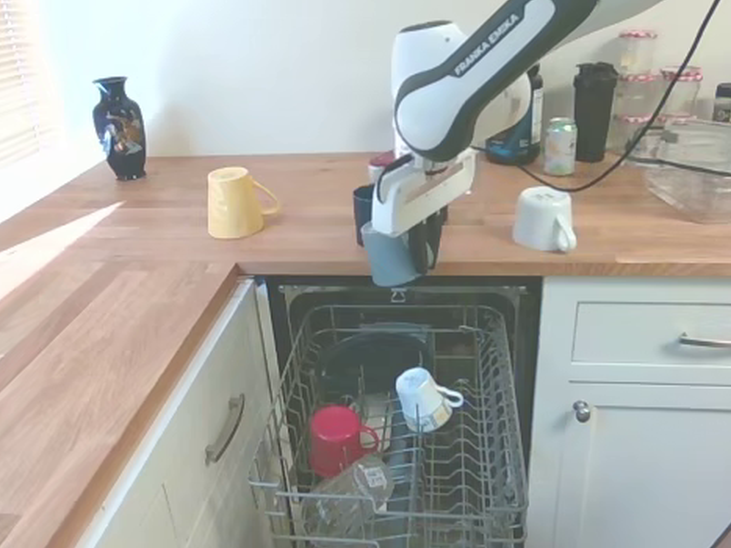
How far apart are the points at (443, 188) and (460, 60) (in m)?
0.276
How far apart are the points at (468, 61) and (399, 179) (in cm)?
21.1
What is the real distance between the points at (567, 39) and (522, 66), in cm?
4.6
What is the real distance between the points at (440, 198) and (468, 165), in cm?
7.5
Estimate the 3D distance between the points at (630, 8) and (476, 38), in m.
0.137
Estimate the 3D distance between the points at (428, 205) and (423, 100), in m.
0.224
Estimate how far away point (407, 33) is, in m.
0.764
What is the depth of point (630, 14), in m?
0.572
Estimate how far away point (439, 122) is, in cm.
66.1
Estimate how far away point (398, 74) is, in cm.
79.0
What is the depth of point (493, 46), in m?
0.602
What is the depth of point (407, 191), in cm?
81.9
